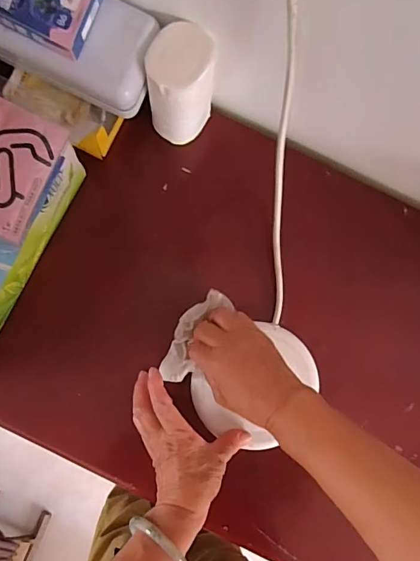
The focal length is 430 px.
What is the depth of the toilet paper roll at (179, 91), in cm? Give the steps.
Edges: (181, 21), (175, 145)
True size ≈ 13.1 cm
Size in pixels = √((181 − 175)² + (145 − 21)²) = 124 px
Depth = focal length × true size ÷ size in pixels = 430 × 13.1 ÷ 124 = 45.4 cm
